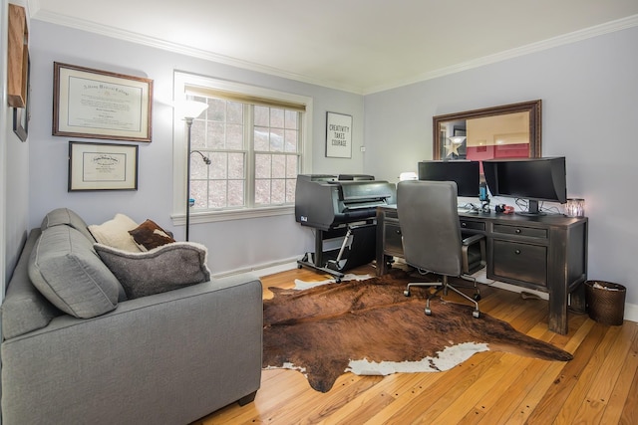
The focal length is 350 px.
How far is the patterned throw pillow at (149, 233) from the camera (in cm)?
246.9
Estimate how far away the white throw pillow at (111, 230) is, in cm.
243.9
